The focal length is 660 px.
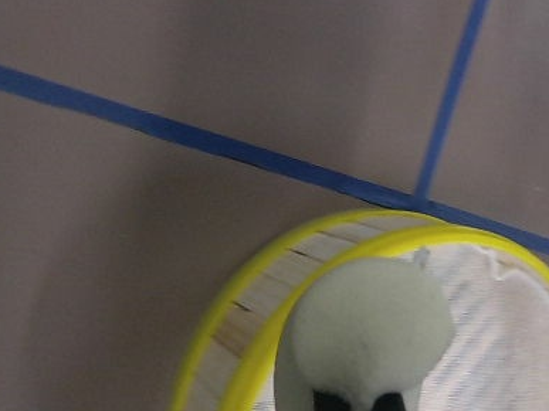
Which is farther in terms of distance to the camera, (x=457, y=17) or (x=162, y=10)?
(x=457, y=17)

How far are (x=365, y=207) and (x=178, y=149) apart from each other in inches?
4.26

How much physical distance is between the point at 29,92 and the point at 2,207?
49mm

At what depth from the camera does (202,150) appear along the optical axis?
309mm

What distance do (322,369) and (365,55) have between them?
229 millimetres

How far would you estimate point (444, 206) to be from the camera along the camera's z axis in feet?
1.227

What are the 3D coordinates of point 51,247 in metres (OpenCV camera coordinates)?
(-0.095, 0.018, 0.285)

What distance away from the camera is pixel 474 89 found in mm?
375

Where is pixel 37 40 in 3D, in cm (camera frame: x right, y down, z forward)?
(-9.8, -6.8, 27.4)

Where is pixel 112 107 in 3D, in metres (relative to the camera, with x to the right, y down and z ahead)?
(-0.071, -0.043, 0.290)

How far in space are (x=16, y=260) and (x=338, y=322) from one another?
0.584 feet

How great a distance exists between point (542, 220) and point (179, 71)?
0.249m

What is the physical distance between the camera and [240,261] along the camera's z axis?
0.323m

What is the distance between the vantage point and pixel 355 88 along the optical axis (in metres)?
0.341

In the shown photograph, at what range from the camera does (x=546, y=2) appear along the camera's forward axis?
0.392m

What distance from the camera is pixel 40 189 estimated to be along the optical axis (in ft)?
0.921

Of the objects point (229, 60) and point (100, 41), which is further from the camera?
point (229, 60)

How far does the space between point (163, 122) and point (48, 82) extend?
0.168 ft

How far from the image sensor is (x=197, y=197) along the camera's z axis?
310mm

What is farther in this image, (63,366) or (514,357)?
(514,357)

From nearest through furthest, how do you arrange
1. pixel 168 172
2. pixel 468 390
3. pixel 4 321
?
pixel 4 321 → pixel 168 172 → pixel 468 390

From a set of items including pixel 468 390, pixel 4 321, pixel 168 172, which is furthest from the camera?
pixel 468 390

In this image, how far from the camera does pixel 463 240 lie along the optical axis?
311mm
